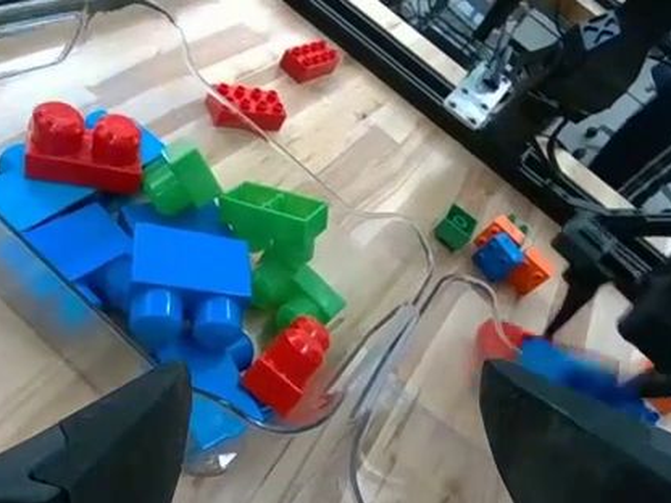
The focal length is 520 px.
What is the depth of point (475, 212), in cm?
54.6
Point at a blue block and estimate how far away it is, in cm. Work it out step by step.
Pixel: (500, 257)
Opposite edges: (482, 271), (514, 245)
Size in the image = sqrt((514 - 482)^2 + (271 - 245)^2) = 41 px
True size ≈ 3.7 cm
Distance = focal length * true size / size in the image = 520 * 3.7 / 41 = 46.9 cm
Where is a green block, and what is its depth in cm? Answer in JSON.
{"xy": [454, 232], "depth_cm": 47.9}
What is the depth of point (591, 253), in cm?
37.1
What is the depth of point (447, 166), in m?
0.573
